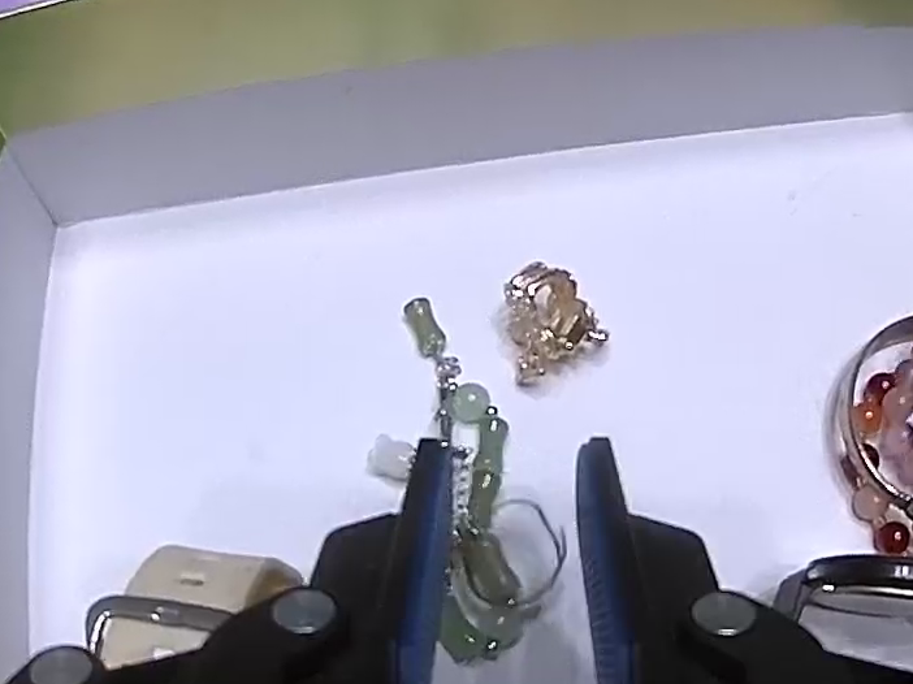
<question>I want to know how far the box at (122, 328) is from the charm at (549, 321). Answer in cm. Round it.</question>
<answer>Around 10 cm, point to point.</answer>
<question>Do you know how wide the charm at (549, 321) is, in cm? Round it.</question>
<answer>Maybe 2 cm.</answer>
